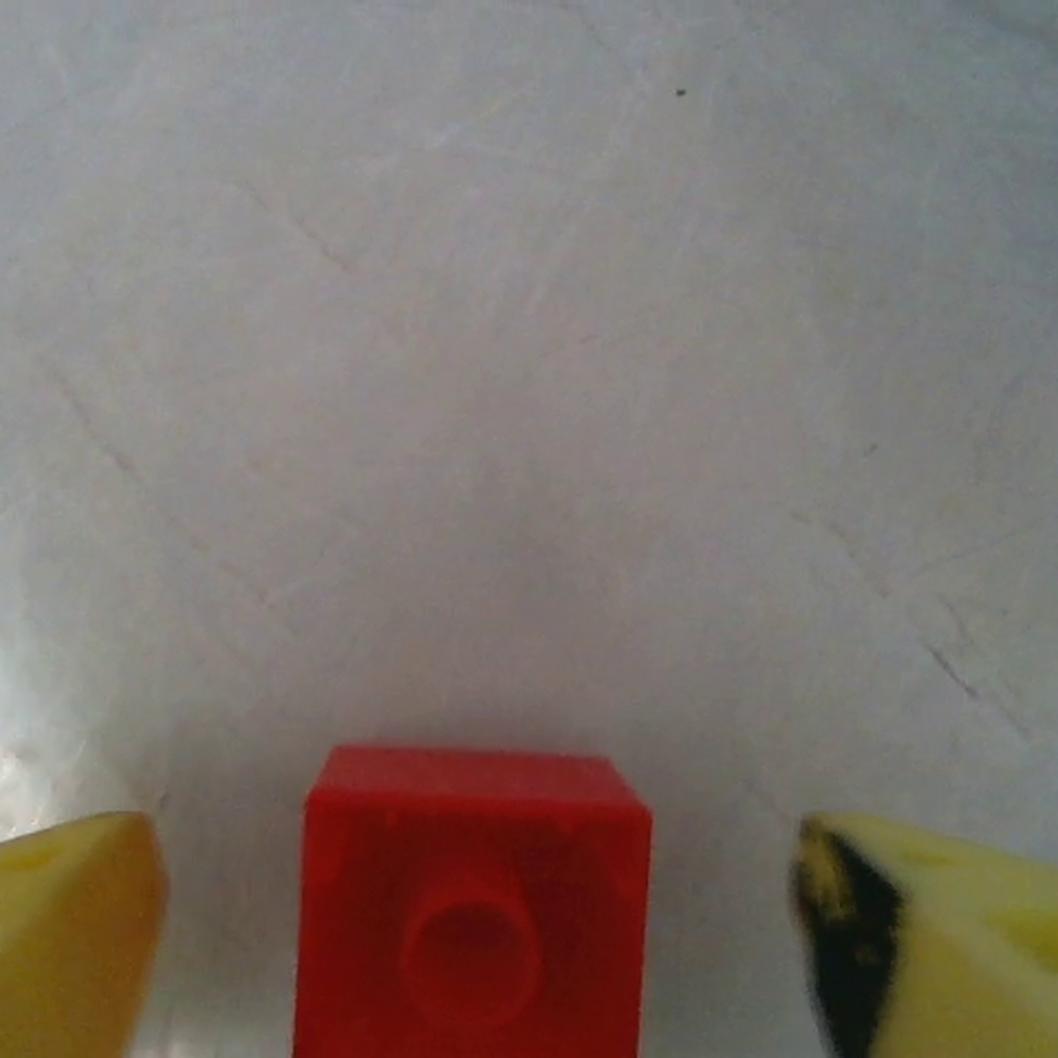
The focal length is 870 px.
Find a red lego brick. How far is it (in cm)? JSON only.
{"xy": [477, 882], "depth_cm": 7.8}
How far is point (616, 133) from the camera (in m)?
0.102
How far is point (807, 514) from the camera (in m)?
0.103
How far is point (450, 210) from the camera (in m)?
0.102
